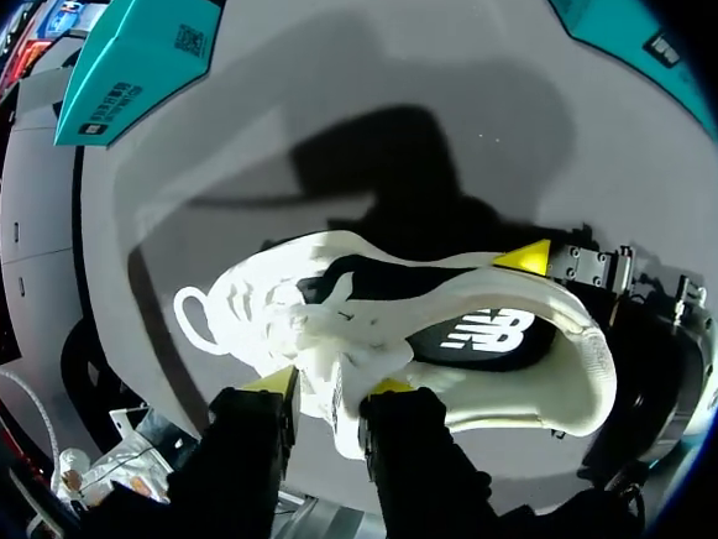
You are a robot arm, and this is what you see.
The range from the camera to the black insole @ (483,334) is 149 mm.
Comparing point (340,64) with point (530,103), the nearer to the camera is point (530,103).
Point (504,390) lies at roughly 127 mm from the camera.
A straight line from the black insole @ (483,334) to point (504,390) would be 39 mm long.
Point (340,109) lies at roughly 185 mm from the camera.
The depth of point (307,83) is 187 mm.
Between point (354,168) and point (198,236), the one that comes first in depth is point (354,168).
